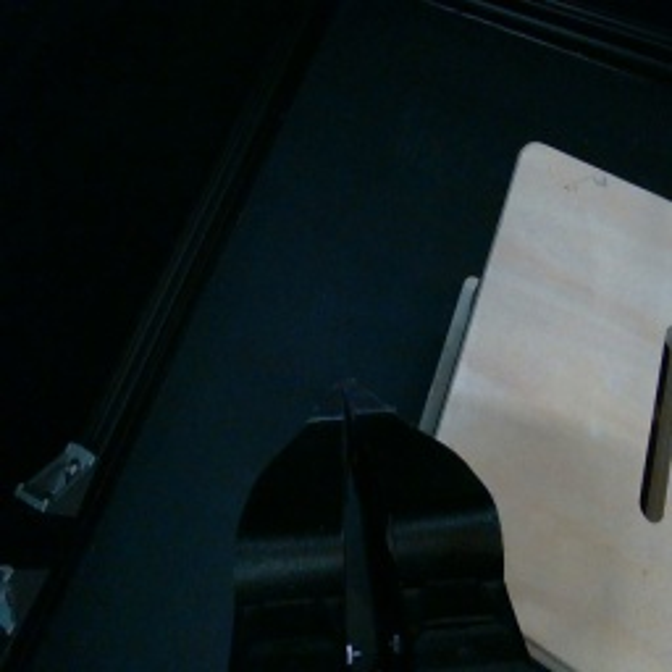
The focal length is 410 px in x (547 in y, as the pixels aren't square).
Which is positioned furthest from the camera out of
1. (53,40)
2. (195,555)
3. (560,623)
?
(195,555)

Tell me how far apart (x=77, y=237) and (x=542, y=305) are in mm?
231

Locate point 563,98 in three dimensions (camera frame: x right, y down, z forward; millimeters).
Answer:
(201, -155, 347)

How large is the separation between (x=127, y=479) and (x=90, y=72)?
17.8 centimetres

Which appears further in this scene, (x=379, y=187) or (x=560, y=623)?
(x=379, y=187)

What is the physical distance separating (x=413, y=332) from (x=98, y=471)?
0.705 feet

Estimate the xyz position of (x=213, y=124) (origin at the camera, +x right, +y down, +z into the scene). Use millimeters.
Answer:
(-84, -117, 296)

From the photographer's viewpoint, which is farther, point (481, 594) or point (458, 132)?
point (458, 132)

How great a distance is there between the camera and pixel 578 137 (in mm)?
334

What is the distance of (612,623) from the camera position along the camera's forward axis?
5.46 inches

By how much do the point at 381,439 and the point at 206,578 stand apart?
0.189 m

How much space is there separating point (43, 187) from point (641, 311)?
27.3cm

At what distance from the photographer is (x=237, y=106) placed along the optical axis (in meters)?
0.315

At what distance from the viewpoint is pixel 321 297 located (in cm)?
29.7

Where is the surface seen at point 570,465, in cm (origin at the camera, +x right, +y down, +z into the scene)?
(9.2, 3.6, 15.4)

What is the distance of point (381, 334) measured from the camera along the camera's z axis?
0.287 metres

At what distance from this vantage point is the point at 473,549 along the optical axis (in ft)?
0.237

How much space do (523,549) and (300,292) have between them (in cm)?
19.5

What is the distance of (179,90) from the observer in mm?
256

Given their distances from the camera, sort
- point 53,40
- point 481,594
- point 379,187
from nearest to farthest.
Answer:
point 481,594 < point 53,40 < point 379,187

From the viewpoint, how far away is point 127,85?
0.717ft

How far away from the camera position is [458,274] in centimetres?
29.9

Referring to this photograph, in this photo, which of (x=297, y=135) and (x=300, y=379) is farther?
(x=297, y=135)
